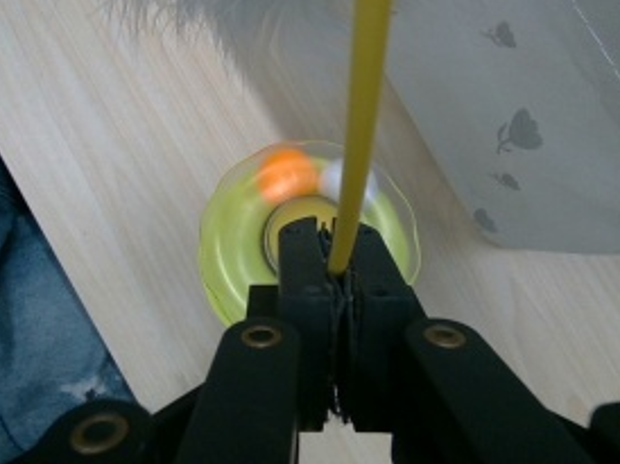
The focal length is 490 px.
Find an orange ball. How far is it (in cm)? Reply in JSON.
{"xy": [288, 177], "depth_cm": 17.0}
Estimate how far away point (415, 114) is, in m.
0.315
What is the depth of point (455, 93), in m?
0.250
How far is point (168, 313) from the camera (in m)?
0.329
